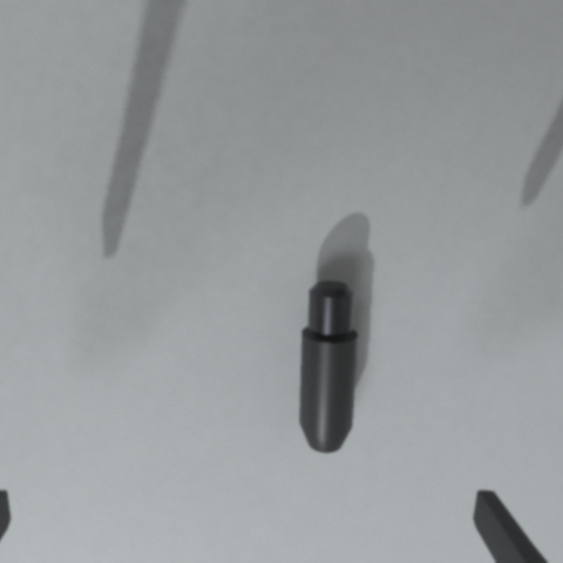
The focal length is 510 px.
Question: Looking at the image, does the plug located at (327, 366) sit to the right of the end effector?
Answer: Yep

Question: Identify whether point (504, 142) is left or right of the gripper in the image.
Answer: Right

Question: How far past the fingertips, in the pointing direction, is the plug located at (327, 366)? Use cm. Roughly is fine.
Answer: About 3 cm

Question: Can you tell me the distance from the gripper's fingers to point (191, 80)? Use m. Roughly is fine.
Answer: About 0.10 m

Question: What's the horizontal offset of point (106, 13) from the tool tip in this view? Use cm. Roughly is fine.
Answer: Left: 3 cm

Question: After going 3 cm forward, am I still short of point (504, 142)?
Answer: Yep

